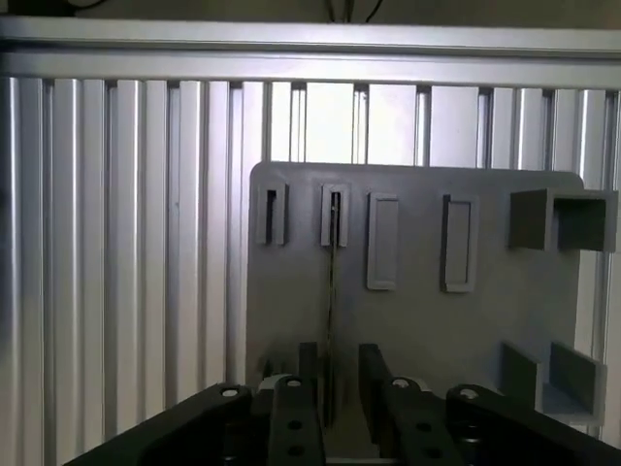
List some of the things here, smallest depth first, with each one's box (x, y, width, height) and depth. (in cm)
1. gray plastic fixture board: [246, 163, 371, 261], 23.0 cm
2. thin metal strip: [574, 90, 31, 264], 24.1 cm
3. thin metal strip: [430, 86, 48, 82], 24.2 cm
4. thin metal strip: [491, 88, 23, 81], 24.2 cm
5. thin metal strip: [368, 84, 48, 82], 24.2 cm
6. thin metal strip: [19, 79, 27, 387], 24.2 cm
7. thin metal strip: [511, 88, 33, 82], 24.2 cm
8. thin metal strip: [552, 89, 27, 83], 24.3 cm
9. thin metal strip: [306, 83, 48, 80], 24.3 cm
10. thin metal strip: [226, 83, 38, 300], 24.3 cm
11. thin metal strip: [270, 82, 23, 79], 24.3 cm
12. thin metal strip: [177, 82, 30, 320], 24.3 cm
13. thin metal strip: [111, 81, 34, 352], 24.4 cm
14. thin metal strip: [144, 81, 25, 336], 24.4 cm
15. thin metal strip: [203, 82, 27, 305], 24.4 cm
16. thin metal strip: [81, 81, 27, 368], 24.4 cm
17. thin metal strip: [414, 86, 18, 80], 24.5 cm
18. thin metal strip: [51, 80, 32, 383], 24.5 cm

